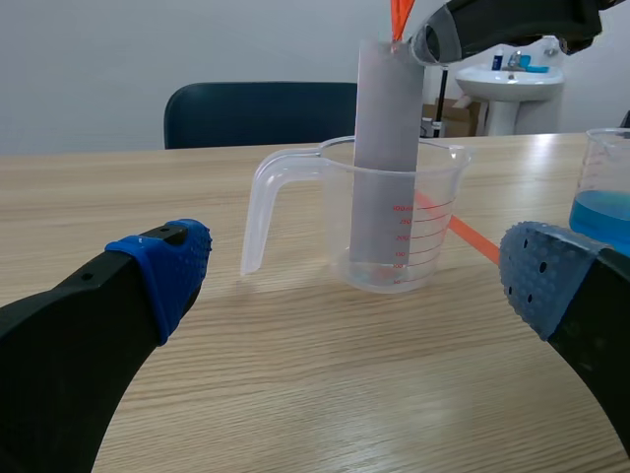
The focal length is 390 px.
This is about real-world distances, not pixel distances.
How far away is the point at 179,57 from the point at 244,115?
0.345 metres

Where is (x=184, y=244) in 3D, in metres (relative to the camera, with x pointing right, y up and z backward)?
(-0.035, 0.000, -0.101)

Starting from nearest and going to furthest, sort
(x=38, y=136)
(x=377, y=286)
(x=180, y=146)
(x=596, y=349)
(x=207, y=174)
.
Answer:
(x=596, y=349) < (x=377, y=286) < (x=207, y=174) < (x=180, y=146) < (x=38, y=136)

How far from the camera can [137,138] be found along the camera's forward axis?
3.110 feet

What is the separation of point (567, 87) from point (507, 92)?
318 mm

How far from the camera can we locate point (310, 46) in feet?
3.463

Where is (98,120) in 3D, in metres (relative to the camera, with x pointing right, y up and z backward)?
(-0.511, 0.286, -0.894)

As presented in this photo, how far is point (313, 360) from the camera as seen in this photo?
0.203m

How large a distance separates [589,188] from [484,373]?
0.659 ft

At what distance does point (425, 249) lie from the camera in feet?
0.790

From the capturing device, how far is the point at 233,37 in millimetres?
957

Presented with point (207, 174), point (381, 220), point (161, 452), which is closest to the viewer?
point (161, 452)

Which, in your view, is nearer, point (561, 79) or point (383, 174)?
point (383, 174)

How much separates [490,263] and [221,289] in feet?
0.654

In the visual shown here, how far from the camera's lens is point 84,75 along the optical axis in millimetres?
846

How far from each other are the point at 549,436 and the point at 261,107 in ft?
2.265

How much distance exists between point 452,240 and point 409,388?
0.173m

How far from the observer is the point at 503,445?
160mm

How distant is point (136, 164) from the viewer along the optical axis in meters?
0.507

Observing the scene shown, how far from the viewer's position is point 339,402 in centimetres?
17.9

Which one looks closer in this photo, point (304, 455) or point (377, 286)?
point (304, 455)

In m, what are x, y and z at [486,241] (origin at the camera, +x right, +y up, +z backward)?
(0.142, 0.001, -0.326)

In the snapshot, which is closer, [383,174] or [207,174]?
[383,174]
